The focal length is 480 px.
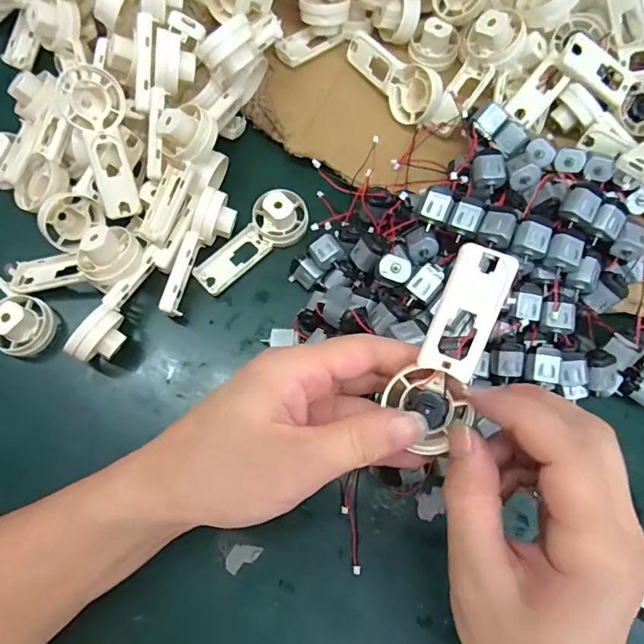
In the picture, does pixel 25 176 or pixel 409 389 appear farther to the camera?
pixel 25 176

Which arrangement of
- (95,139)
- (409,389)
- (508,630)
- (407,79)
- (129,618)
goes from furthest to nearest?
(407,79) > (95,139) > (129,618) > (409,389) > (508,630)

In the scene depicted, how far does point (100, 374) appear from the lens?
323mm

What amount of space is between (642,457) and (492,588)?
0.687 feet

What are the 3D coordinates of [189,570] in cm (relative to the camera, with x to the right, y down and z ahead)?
(-8.0, 15.0, 28.7)

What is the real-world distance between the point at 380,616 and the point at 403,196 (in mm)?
259

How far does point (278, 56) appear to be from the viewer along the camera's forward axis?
38.2 centimetres

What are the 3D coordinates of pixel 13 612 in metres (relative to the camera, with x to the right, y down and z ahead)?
(-0.142, 0.134, 0.220)

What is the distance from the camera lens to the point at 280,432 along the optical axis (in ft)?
0.63

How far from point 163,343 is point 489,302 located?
0.23m

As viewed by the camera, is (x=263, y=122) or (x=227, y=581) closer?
(x=227, y=581)

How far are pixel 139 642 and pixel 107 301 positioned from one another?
0.20 meters

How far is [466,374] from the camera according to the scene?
0.672 feet

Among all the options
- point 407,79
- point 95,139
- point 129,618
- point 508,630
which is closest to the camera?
point 508,630

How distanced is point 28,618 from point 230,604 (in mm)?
109

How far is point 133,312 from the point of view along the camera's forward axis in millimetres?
343

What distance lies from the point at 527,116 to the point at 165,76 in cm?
25.1

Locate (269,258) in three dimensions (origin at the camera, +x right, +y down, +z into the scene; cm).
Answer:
(-3.8, -4.6, 34.6)

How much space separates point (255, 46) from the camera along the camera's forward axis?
324mm

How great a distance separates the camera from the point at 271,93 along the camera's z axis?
37.7 cm

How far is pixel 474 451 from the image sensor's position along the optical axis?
19.3 centimetres

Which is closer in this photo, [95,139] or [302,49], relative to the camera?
[95,139]

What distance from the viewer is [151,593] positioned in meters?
0.28
